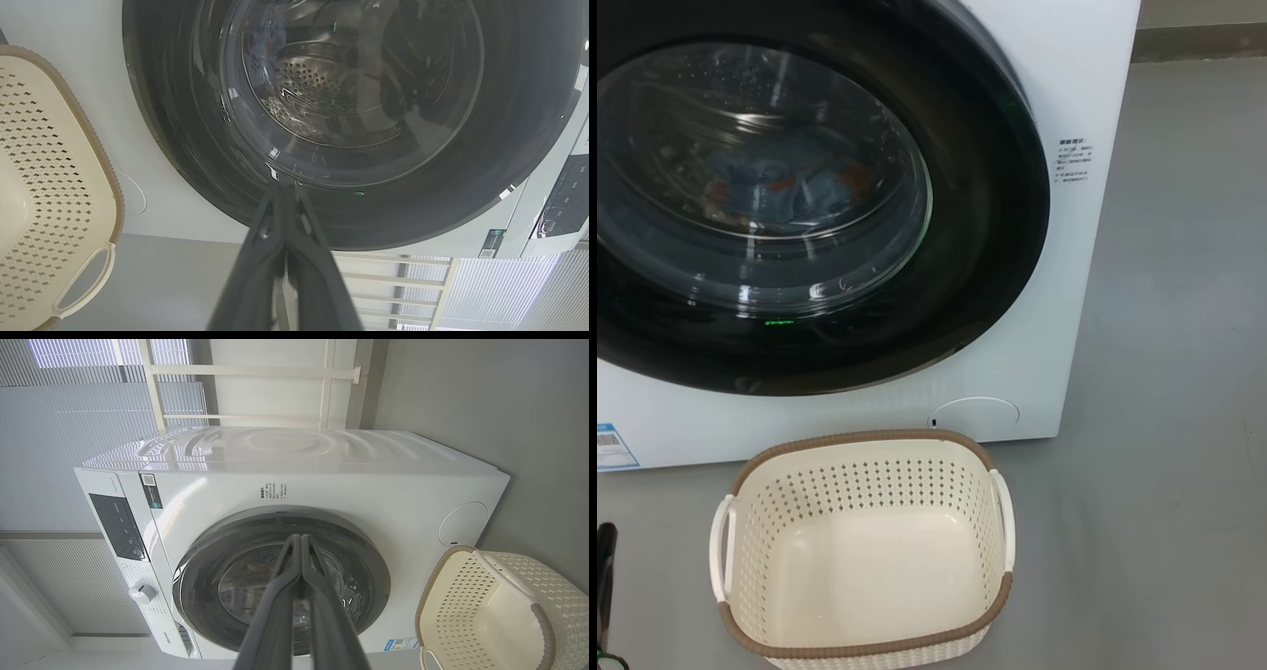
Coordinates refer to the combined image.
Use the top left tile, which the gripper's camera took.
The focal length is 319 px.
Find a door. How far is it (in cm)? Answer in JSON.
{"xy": [529, 41], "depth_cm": 27.0}
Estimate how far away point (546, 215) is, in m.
0.406
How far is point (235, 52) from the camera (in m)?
0.356
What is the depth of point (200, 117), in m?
0.353
